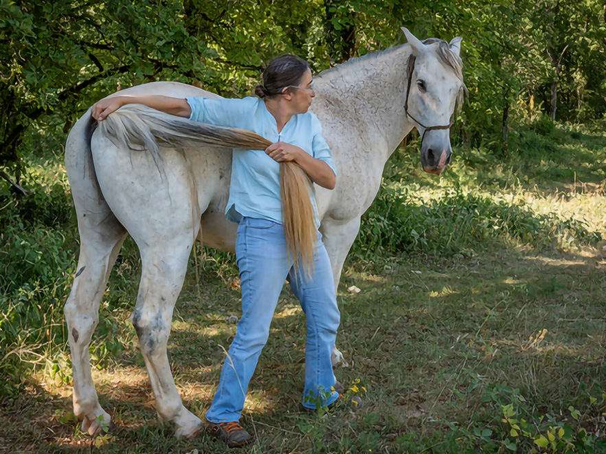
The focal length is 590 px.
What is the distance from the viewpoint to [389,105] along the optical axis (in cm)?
396

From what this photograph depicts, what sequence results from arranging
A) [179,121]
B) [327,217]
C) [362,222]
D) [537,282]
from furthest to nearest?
[362,222]
[537,282]
[327,217]
[179,121]

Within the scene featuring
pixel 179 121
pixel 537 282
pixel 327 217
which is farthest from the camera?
pixel 537 282

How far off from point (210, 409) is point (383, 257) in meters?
4.09

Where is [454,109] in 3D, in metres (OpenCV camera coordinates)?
(1.01, -0.79, 3.93)

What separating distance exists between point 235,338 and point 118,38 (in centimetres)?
288

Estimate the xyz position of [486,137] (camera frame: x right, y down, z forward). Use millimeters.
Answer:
(5146, -2525, 16516)

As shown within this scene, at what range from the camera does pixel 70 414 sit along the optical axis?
3166mm

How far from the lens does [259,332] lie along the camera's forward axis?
2.94 meters

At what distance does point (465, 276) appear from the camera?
6222 mm

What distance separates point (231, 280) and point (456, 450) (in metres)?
3.39

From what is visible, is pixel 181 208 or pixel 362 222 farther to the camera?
pixel 362 222

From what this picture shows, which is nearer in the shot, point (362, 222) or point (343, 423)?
point (343, 423)

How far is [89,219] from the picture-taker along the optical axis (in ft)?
9.93

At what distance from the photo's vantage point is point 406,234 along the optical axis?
23.2 ft

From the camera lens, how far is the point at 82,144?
116 inches

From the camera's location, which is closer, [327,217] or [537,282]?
[327,217]

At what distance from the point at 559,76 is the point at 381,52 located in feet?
90.2

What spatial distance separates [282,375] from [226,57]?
381 cm

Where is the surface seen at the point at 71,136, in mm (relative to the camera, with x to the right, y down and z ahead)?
(-1156, -453, 2967)

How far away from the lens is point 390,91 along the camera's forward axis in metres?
3.96

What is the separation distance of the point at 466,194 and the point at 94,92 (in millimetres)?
6086

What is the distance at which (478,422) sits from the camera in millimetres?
3032
